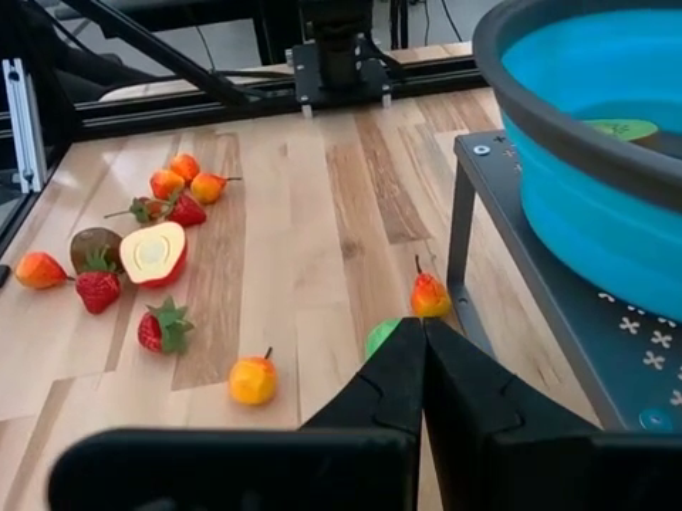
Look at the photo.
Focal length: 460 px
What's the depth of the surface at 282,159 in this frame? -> The surface at 282,159 sits about 0.549 m away.
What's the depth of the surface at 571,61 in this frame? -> The surface at 571,61 sits about 0.225 m away.
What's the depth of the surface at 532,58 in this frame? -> The surface at 532,58 sits about 0.212 m away.
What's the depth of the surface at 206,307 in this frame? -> The surface at 206,307 sits about 0.389 m away.
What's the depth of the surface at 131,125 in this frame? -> The surface at 131,125 sits about 0.630 m away.
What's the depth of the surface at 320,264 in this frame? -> The surface at 320,264 sits about 0.411 m away.
